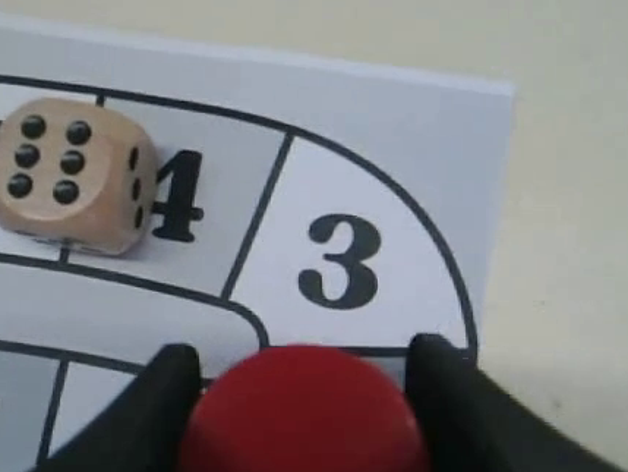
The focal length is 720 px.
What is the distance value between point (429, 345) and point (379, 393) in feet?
0.05

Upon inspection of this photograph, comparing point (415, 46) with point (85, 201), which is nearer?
point (85, 201)

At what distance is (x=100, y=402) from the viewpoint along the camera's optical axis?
6.62 inches

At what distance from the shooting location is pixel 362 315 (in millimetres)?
170

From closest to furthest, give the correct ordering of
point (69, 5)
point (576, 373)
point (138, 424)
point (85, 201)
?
point (138, 424)
point (85, 201)
point (576, 373)
point (69, 5)

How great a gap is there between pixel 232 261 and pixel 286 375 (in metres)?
0.08

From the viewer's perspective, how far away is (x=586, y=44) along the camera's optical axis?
0.18 meters

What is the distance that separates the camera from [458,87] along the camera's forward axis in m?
0.18

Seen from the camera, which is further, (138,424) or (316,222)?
(316,222)

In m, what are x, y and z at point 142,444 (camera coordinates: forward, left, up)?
(0.084, 0.020, -0.024)

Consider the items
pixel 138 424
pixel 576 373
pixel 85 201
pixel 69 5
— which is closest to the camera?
pixel 138 424

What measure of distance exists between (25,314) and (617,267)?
0.14 m

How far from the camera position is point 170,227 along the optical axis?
0.18m

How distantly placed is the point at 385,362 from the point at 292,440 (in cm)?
7.5

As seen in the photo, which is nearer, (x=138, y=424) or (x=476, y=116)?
(x=138, y=424)

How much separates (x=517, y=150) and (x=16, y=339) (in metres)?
0.13

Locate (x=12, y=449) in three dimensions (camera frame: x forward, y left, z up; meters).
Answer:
(0.167, 0.070, -0.050)

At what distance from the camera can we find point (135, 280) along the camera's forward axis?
17.3 cm

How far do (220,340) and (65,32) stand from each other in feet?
0.30

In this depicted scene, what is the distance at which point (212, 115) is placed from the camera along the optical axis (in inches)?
7.11

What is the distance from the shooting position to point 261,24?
0.608ft

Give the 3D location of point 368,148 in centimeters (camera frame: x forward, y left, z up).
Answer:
(17.8, -1.3, 2.1)

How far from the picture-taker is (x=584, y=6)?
0.18 meters
